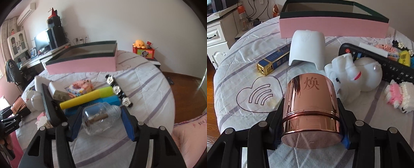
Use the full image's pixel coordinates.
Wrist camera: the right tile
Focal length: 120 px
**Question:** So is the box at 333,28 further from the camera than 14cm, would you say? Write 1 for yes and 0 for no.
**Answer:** 1

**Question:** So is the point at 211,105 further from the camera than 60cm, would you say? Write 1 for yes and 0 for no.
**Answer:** 1

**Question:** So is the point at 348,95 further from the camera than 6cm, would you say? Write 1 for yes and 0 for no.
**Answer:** 1

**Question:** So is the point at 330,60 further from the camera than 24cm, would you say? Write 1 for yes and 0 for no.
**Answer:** 0

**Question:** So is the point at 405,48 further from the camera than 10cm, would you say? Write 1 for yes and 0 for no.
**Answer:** 1

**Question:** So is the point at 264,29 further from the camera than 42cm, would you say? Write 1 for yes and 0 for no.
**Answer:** 0

